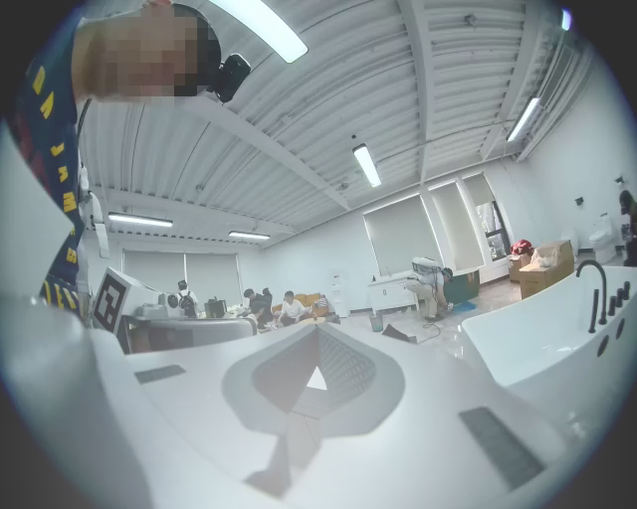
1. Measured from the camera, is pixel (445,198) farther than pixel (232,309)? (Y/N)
N.
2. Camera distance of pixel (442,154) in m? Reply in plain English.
Measured from the camera, pixel (442,154) is 2.28m away.
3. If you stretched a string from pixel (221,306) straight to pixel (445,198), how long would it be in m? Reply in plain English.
The real-world distance between pixel (221,306) and pixel (445,198) is approximately 6.56m.
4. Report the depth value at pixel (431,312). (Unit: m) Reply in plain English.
From the viewpoint of this photo, pixel (431,312) is 2.05m away.
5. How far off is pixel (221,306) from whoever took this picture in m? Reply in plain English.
From the look of it, pixel (221,306) is 3.61m from the camera.
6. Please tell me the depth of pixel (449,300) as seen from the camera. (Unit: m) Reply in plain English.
Measured from the camera, pixel (449,300) is 2.25m away.
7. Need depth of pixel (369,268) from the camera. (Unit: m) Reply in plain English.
Along the camera's viewing axis, pixel (369,268) is 3.78m out.
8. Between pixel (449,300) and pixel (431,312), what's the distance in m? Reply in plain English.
The direct distance between pixel (449,300) and pixel (431,312) works out to 0.66m.
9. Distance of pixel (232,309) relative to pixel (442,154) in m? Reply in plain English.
From pixel (442,154) to pixel (232,309) it is 6.93m.
